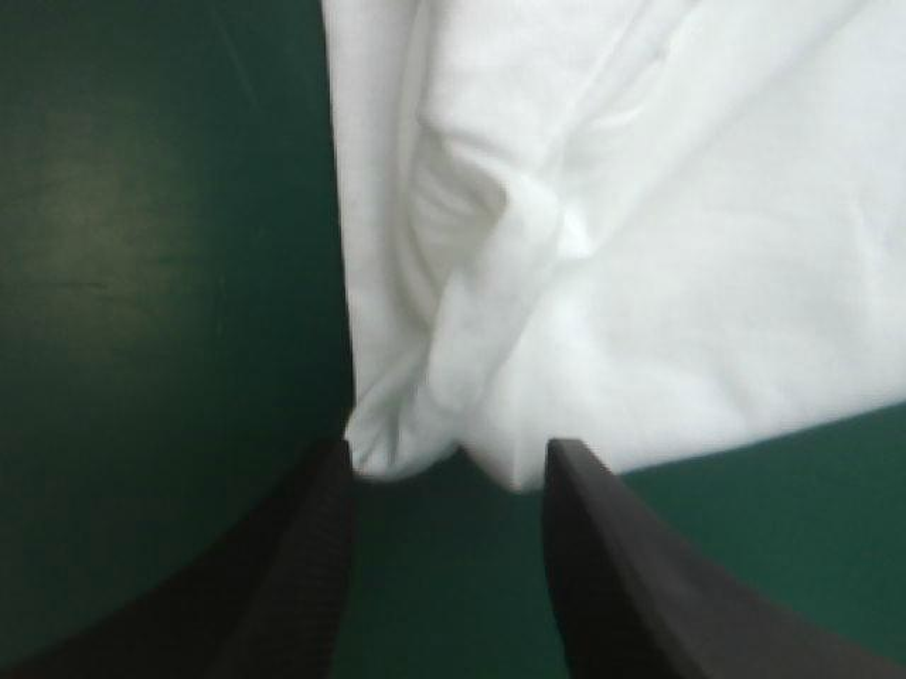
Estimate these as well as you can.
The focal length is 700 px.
With respect to the gripper tips, the lateral displacement of the T-shirt near (609, 212) is 30 millimetres right.
Pointing the TCP at the T-shirt near (609, 212) means moving it in the image up.
Ignoring sideways offset, the T-shirt near (609, 212) is ahead of the fingertips along the tool axis by 33 millimetres.
